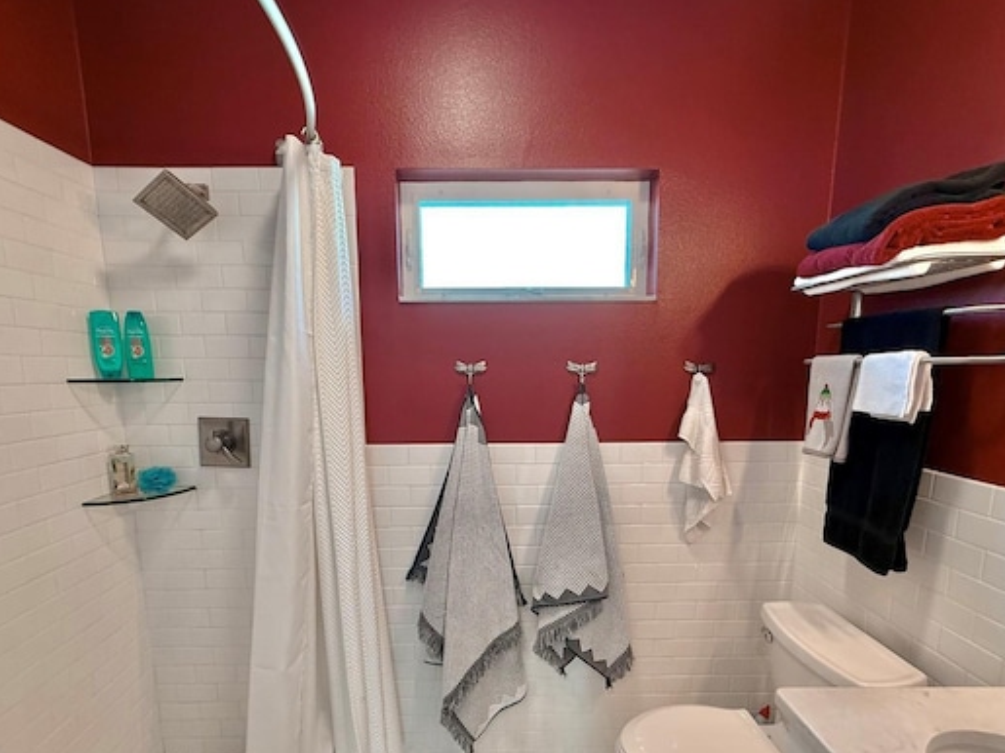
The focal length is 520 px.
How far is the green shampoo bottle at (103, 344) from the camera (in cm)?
151.6
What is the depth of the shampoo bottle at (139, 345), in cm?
156.1
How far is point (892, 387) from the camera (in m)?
1.134
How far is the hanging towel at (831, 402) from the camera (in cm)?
138.0
